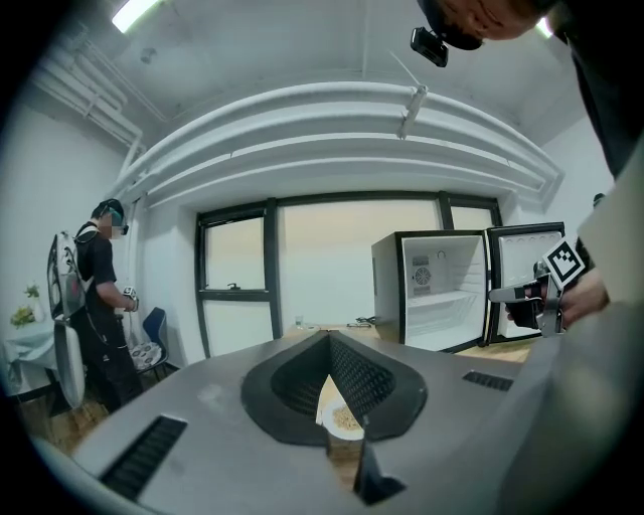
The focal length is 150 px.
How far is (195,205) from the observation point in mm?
1232

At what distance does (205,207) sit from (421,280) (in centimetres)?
193.2

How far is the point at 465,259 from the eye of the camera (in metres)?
0.535

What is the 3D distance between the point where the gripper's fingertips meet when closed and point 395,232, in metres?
0.446

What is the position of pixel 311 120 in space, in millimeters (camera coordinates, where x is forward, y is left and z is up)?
(738, 78, 832)

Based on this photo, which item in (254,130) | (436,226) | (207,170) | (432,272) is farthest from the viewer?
(436,226)

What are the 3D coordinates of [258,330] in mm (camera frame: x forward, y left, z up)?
(1278, 618, -691)

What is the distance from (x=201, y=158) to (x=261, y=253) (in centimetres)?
95.2

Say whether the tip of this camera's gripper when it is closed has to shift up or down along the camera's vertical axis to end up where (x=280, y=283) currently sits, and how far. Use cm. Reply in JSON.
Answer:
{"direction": "down", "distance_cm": 18.5}

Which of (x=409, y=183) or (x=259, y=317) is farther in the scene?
(x=259, y=317)

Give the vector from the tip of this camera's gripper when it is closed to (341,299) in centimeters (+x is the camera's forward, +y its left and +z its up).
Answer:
(115.9, -14.1, -31.0)

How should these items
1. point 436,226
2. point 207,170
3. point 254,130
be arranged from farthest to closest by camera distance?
point 436,226
point 207,170
point 254,130

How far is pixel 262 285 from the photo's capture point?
4.379ft

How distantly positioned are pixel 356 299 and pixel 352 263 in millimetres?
313

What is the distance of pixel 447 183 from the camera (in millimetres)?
1065

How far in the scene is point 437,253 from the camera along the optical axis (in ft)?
2.140

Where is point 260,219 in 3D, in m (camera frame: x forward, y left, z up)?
(1.358, 0.607, 0.352)

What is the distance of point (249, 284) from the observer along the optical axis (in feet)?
4.424

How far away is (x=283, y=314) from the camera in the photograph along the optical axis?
1307 millimetres

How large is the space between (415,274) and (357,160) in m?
0.928

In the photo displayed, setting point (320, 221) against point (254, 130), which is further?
point (320, 221)

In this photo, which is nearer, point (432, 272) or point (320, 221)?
point (432, 272)

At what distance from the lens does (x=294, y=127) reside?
2.548 feet

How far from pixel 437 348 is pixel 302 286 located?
106.9 centimetres

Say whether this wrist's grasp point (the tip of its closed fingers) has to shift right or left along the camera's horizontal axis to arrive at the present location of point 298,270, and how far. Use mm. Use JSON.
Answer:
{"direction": "left", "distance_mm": 236}

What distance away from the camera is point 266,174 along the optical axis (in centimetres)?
109.1

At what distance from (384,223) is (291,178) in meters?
0.880
